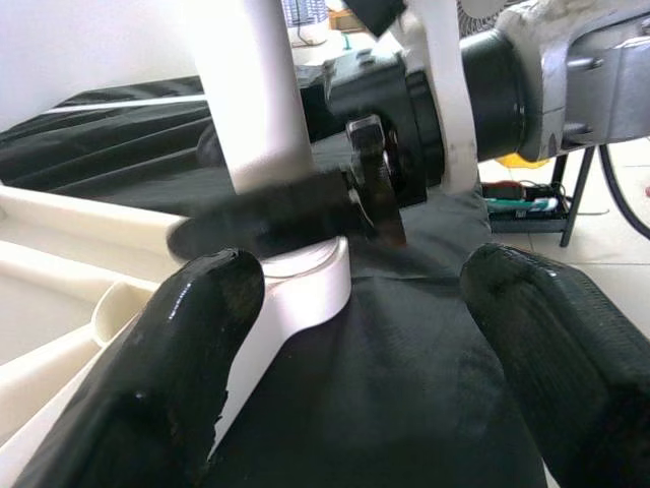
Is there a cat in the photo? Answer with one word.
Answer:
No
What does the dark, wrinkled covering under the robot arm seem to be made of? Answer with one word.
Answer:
Fabric
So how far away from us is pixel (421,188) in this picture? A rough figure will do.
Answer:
15 cm.
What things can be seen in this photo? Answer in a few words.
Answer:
Robot arm, black gripper fingers, black cloth, white tray, tiled floor
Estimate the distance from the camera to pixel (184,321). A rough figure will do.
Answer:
7 cm.
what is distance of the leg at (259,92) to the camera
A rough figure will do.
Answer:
15 cm.
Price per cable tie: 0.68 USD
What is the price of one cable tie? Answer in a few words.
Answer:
0.68 USD
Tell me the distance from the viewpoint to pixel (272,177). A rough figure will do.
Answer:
16 cm.
